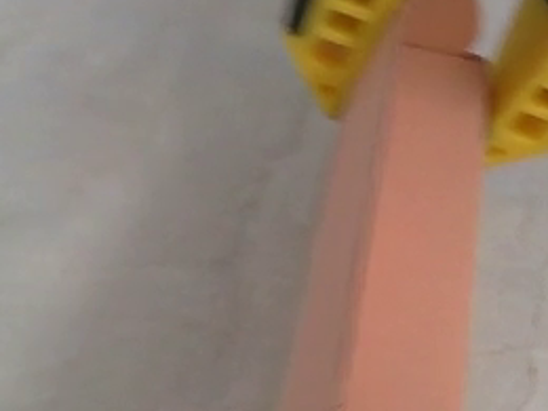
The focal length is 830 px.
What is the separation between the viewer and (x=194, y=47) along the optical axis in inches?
15.96

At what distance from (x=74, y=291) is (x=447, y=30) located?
17.3 cm

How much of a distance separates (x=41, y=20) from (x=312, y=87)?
21.9 centimetres

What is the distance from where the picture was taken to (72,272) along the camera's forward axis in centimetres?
32.6

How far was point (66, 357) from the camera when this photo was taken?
0.30 meters

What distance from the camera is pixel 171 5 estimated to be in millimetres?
424

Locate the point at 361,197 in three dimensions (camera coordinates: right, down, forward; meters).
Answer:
(0.022, -0.002, 0.209)

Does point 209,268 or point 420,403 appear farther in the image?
point 209,268

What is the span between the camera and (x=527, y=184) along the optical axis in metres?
0.36

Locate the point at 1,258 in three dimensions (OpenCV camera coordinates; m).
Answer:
(-0.108, 0.021, 0.329)

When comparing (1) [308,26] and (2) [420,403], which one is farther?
(1) [308,26]

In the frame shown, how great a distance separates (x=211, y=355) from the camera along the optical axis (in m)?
0.30

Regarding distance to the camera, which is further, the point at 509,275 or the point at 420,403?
the point at 509,275

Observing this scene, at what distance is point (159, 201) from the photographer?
348mm

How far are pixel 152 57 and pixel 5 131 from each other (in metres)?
0.08

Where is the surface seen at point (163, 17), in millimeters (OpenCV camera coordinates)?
(-56, -94, 418)

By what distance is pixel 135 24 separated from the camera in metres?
0.42

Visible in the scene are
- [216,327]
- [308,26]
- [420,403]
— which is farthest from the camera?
[216,327]

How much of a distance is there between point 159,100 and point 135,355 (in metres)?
0.13

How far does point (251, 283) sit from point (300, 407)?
5.67 inches

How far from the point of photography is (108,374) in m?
0.30

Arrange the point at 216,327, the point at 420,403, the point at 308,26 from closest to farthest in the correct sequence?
the point at 420,403
the point at 308,26
the point at 216,327

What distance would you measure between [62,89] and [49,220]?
0.247 ft
